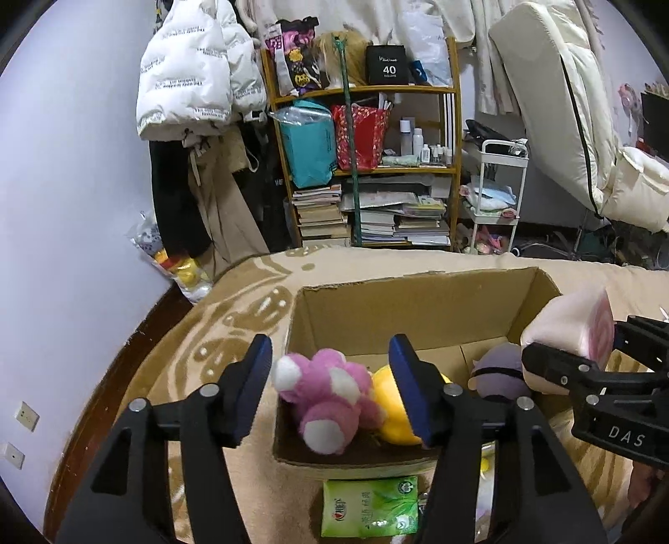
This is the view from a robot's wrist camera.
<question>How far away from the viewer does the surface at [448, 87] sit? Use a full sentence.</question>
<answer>The z-distance from the camera to the surface at [448, 87] is 669 mm.</answer>
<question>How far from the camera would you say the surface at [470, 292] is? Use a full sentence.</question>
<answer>The surface at [470, 292] has a depth from the camera of 219 mm.</answer>
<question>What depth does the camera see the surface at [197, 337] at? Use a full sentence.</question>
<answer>The camera's distance to the surface at [197, 337] comes out to 361 mm.</answer>
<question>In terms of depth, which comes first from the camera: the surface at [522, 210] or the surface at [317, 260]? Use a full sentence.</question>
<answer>Comparing how far the surface at [522, 210] and the surface at [317, 260] are from the camera, the nearer is the surface at [317, 260].</answer>
